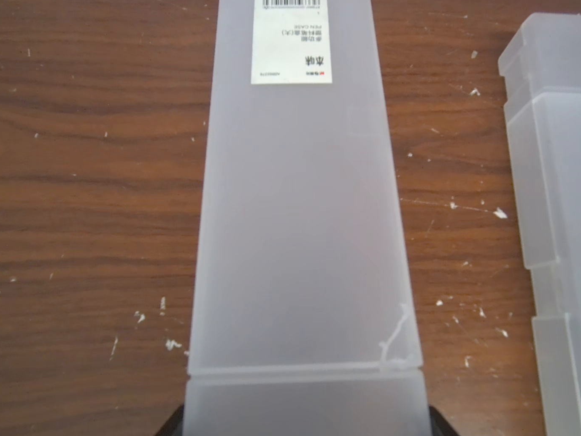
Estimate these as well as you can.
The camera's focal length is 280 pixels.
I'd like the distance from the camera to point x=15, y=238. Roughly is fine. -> About 14 cm.
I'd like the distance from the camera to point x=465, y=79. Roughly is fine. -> About 16 cm.
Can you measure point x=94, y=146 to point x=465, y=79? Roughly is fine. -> About 20 cm.
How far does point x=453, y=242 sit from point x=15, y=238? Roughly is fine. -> About 21 cm.
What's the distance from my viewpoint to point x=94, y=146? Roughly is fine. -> About 15 cm.
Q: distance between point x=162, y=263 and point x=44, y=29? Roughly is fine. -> About 14 cm.
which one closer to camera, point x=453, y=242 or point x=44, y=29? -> Point x=453, y=242.
